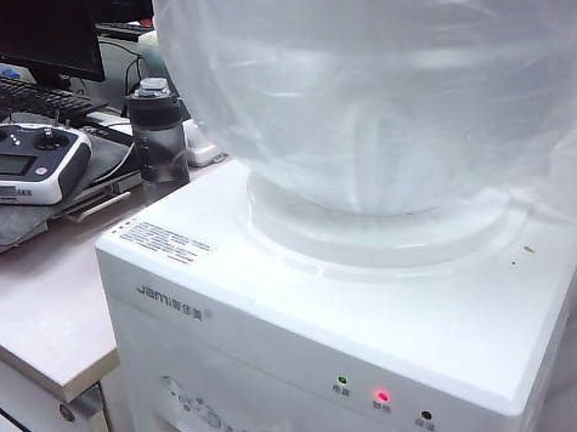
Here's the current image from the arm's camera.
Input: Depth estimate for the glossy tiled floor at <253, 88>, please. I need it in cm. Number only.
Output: can't see any glossy tiled floor
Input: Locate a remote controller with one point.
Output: <9, 160>
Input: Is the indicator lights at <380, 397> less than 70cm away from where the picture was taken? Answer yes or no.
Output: yes
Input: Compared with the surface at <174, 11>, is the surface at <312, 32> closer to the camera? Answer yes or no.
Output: yes
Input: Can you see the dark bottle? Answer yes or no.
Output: yes
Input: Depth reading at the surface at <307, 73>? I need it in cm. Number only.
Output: 27.1
